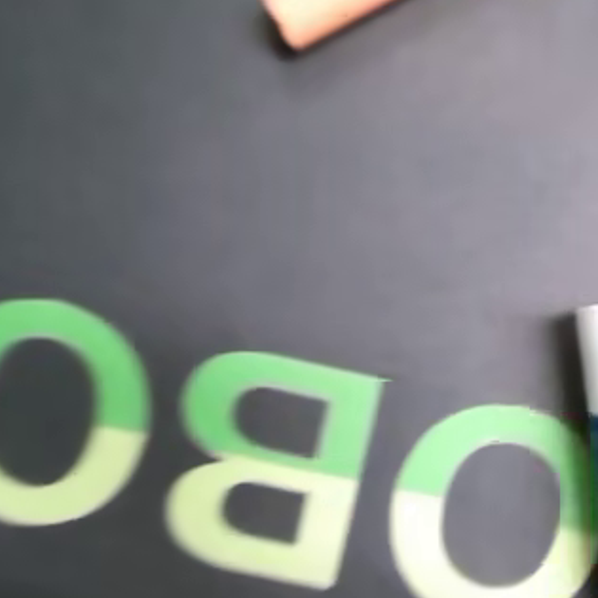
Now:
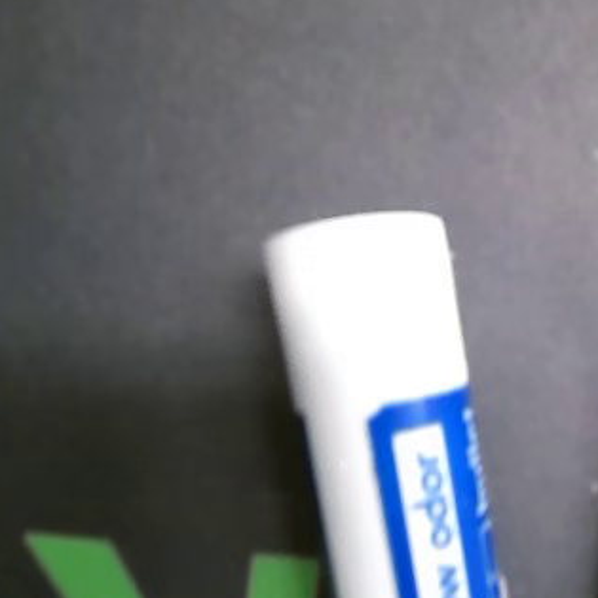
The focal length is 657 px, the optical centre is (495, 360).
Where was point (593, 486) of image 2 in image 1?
out of view
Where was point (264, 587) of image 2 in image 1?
out of view
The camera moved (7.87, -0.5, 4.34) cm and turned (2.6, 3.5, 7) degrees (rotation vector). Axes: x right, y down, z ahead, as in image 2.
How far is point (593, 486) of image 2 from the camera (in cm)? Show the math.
Same point in image 1: out of view, so can't triangulate
Estimated depth ~ 8.2 cm
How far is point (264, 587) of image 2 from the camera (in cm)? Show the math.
Same point in image 1: out of view, so can't triangulate
Estimated depth ~ 8.0 cm
